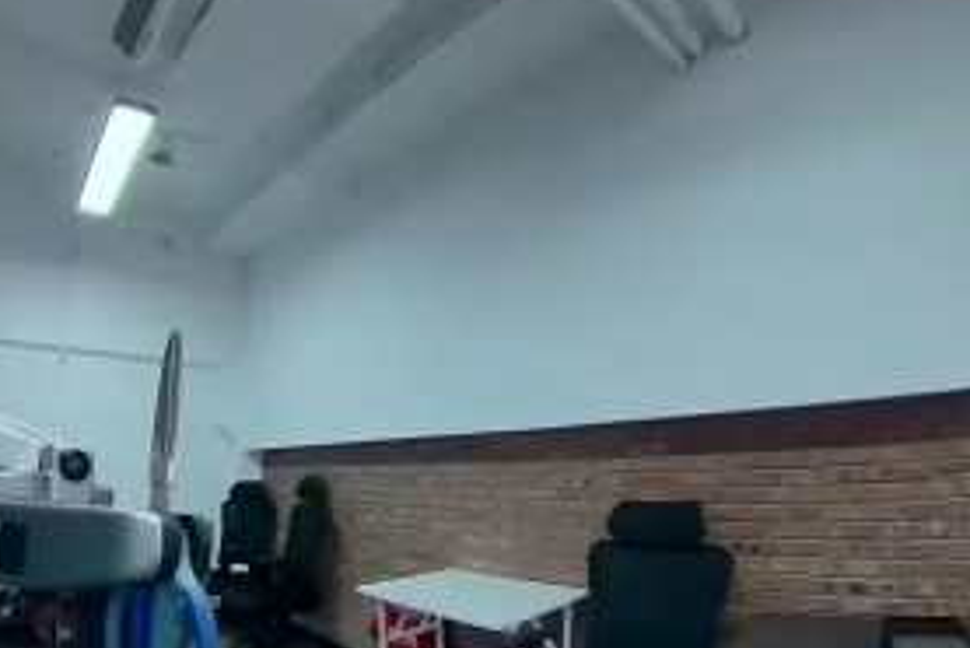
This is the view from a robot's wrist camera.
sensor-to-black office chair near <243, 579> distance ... 3438 millimetres
